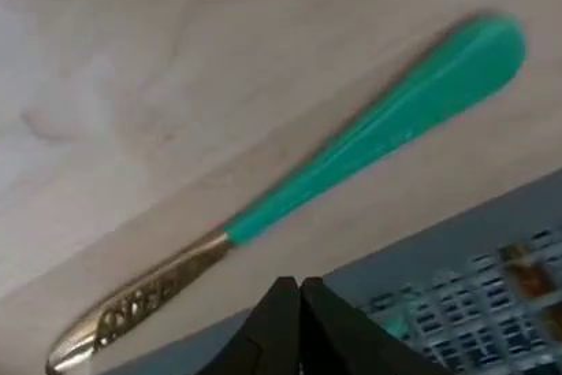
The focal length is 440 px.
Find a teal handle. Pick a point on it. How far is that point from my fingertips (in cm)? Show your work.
Where the fingertips would meet: at (291, 292), depth: about 10.9 cm
Teal handle: at (472, 63), depth: about 12.1 cm
Ahead = object depth - fingertip depth = 12.1 - 10.9 = 1.2 cm
Right of the fingertips: about 5.1 cm
Down from the fingertips: about -6.1 cm
Straight-line distance = sqrt(ahead^2 + right^2 + down^2) = sqrt(1.2^2 + 5.1^2 + (-6.1)^2) = 8.0 cm
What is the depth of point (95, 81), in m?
0.118
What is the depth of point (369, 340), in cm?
7.2
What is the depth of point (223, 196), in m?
0.150
